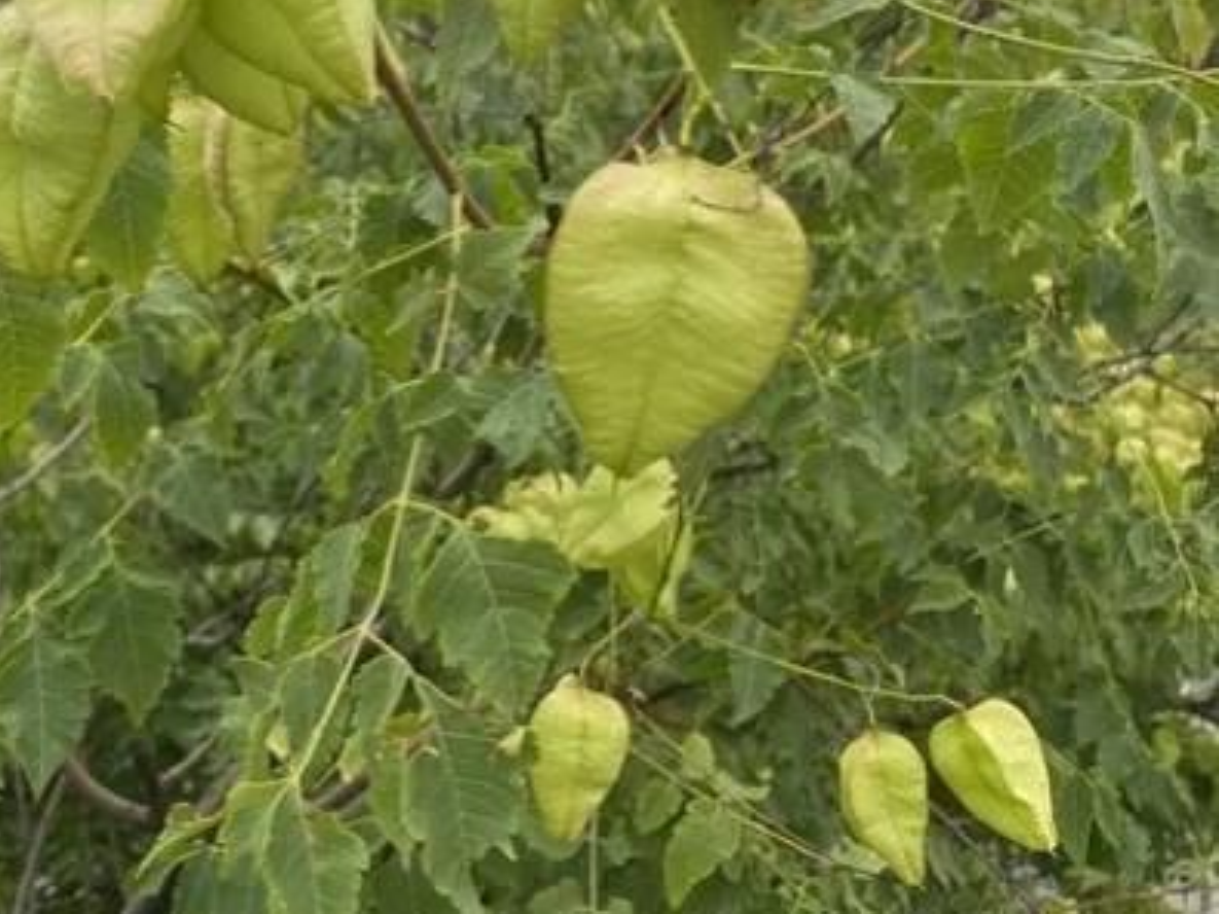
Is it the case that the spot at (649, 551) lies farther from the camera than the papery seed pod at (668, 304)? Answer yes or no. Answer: Yes.
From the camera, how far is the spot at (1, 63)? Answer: 52.2 centimeters.
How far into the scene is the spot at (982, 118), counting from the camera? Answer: 69.6 centimeters.
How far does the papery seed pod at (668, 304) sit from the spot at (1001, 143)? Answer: 19.4 centimeters.
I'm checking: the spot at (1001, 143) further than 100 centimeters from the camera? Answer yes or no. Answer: No.
